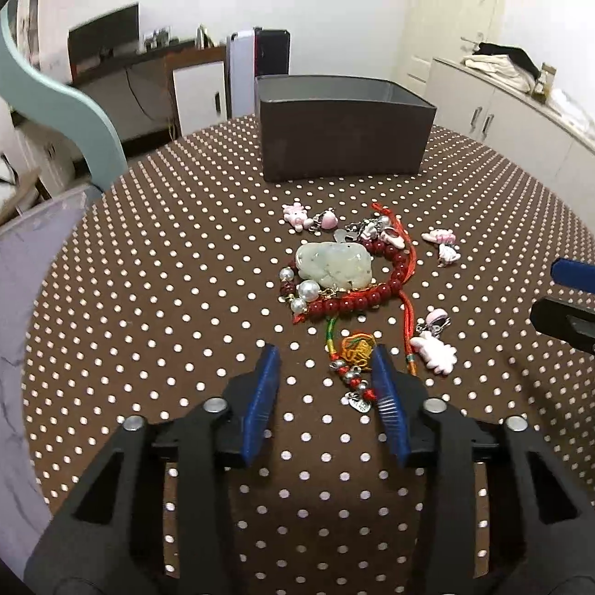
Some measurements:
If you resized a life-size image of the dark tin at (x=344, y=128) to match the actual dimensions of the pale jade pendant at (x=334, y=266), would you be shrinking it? Yes.
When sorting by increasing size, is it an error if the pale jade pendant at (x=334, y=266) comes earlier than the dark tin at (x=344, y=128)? No.
